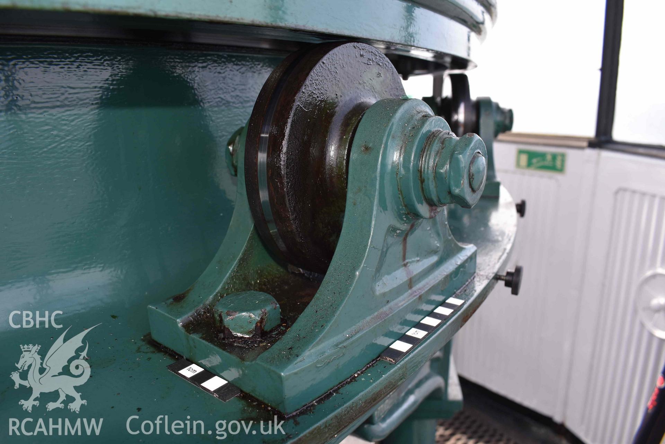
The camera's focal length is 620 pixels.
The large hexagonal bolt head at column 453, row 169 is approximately 5 cm in width.
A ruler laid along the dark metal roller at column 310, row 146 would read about 16 cm.
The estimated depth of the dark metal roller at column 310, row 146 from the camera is 45 cm.
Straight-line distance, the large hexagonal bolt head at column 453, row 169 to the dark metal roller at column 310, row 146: 11 cm.
